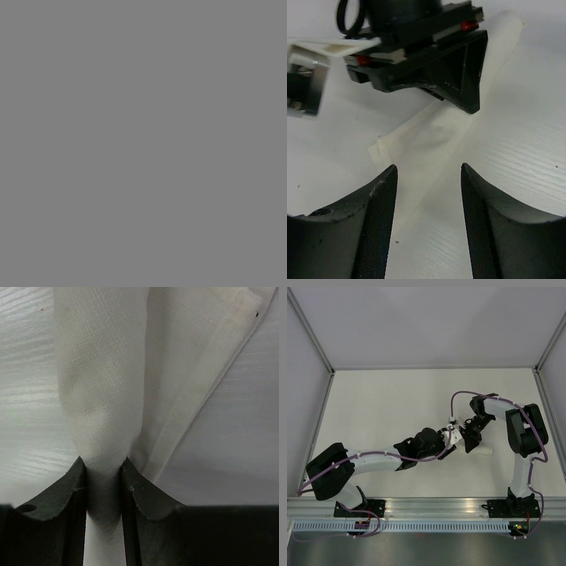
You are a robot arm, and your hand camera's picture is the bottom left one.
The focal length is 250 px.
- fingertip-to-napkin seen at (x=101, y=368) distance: 2.3in
